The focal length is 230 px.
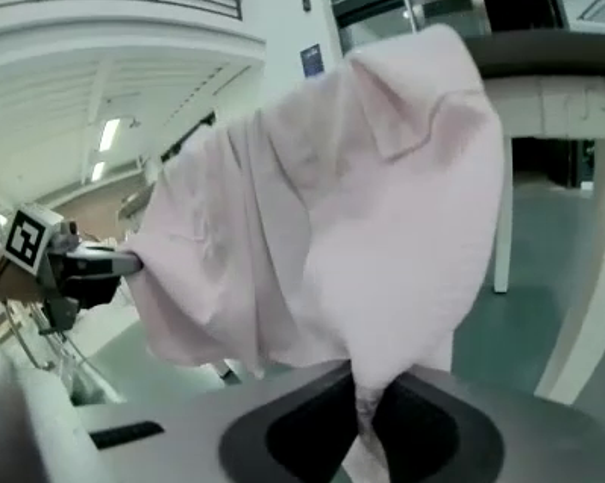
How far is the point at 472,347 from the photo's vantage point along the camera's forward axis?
65.1 cm

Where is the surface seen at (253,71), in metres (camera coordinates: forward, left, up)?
(3.042, 0.836, 2.472)

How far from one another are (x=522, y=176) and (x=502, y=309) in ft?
8.34

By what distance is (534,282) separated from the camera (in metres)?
0.73

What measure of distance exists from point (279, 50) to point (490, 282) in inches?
139.92

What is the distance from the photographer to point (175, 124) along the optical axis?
15.979 feet

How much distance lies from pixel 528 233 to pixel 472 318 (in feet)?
3.19

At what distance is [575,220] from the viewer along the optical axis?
37.47 inches

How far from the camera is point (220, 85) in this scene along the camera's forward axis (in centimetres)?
354.7

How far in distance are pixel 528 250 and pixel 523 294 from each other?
0.47m

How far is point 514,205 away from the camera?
151.1cm

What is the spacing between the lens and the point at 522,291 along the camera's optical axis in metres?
0.73

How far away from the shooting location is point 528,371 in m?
0.45

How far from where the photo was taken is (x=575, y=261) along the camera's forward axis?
0.68m

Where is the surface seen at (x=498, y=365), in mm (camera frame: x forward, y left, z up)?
(534, -649, -443)

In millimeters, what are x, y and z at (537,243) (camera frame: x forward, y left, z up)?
(964, -1477, 4)

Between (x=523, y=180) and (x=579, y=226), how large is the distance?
4.938 feet
